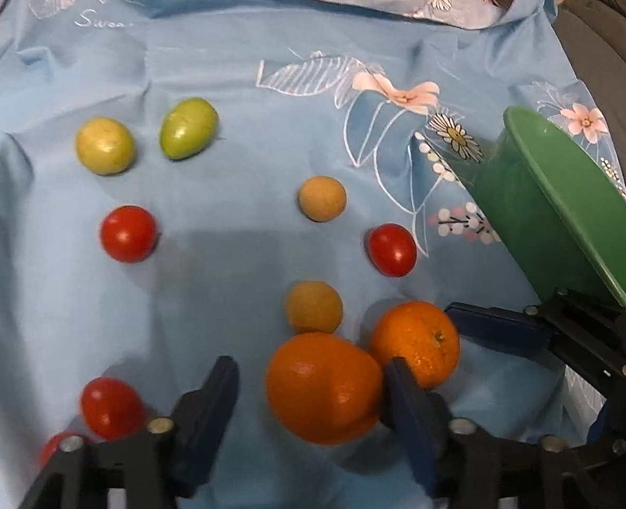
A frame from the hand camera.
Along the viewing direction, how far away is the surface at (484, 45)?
48.3 cm.
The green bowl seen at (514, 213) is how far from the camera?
16.1 cm.
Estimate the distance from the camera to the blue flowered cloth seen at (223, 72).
20.6 cm.
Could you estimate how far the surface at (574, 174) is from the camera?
23.8 cm.
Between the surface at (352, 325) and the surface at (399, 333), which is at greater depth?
The surface at (352, 325).
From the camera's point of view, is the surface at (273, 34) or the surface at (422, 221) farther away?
The surface at (273, 34).
